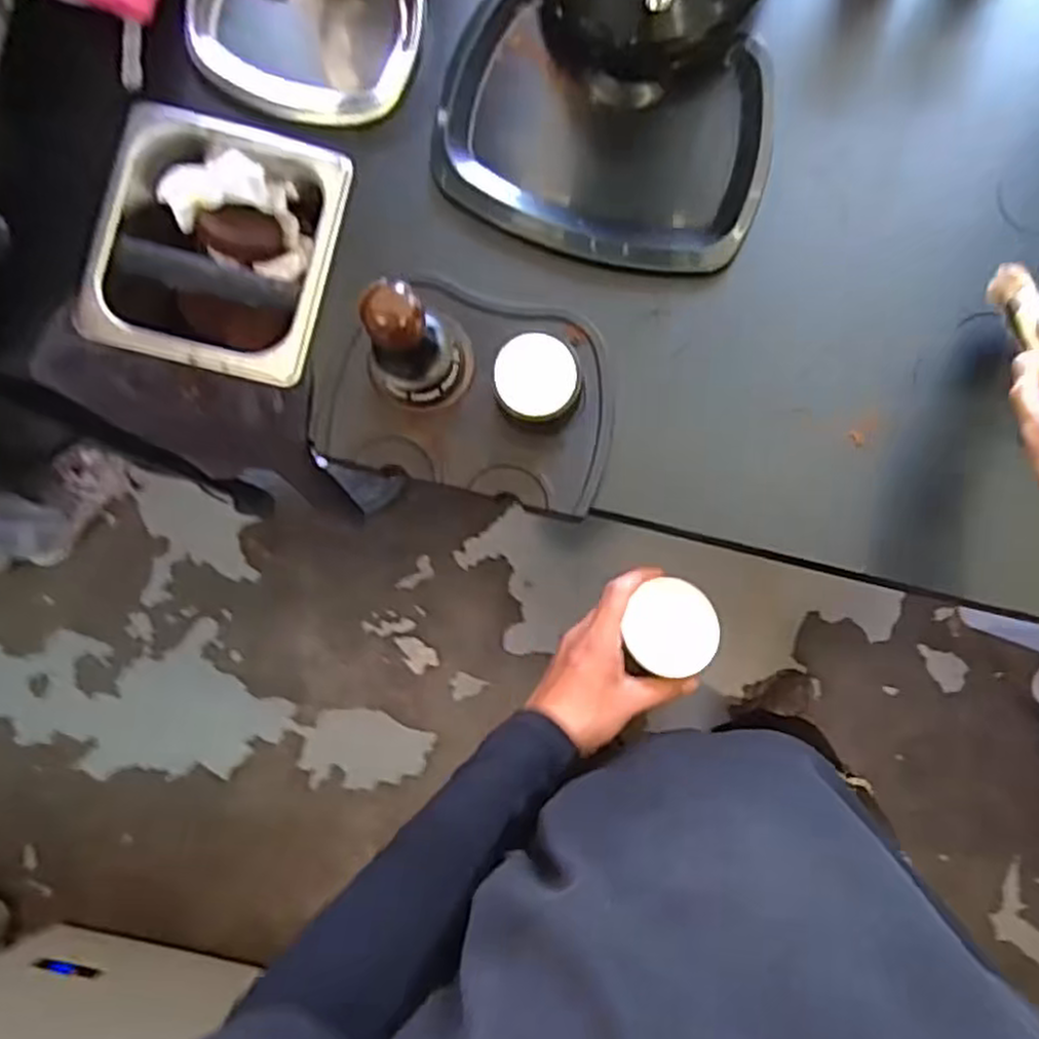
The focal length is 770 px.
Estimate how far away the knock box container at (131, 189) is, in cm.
59.4
